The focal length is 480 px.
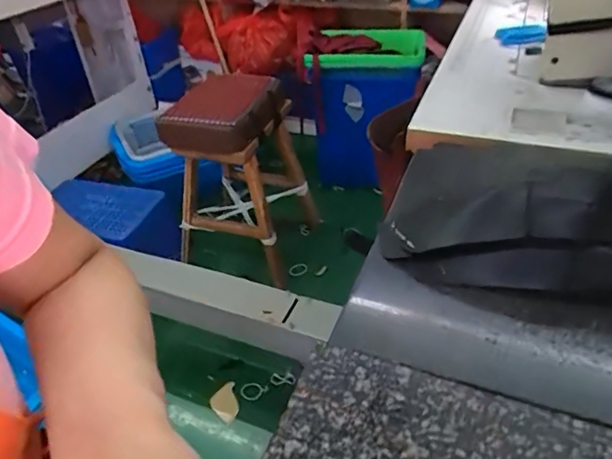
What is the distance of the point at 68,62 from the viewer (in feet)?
6.639

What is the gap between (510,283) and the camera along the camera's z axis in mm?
387

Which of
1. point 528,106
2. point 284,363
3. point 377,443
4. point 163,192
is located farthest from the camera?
point 163,192

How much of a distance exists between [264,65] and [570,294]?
1882mm

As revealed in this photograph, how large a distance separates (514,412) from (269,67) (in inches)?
76.33

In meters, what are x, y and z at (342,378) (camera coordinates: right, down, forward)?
(0.026, 0.105, 0.339)

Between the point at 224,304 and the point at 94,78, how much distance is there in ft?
4.588

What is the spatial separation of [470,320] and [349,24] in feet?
5.611

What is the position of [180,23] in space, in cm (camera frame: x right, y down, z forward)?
(-55.1, -90.6, 211.0)

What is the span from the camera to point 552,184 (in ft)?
1.317

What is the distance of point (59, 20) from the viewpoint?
198.9 cm

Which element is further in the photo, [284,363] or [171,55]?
[171,55]

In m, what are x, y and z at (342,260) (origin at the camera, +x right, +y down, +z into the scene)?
(0.129, 0.109, 1.673)

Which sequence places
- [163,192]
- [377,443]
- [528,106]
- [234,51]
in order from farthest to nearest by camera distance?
1. [234,51]
2. [163,192]
3. [528,106]
4. [377,443]

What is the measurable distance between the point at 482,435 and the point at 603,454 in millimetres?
68

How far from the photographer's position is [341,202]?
1794 millimetres

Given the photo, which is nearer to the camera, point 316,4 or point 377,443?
point 377,443

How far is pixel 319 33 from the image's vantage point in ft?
6.024

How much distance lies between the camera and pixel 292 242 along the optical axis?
1.713 m

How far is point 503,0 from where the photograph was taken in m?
1.208

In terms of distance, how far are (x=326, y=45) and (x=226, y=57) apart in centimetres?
50.5

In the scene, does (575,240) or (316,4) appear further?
(316,4)

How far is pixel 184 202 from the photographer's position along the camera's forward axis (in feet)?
4.821
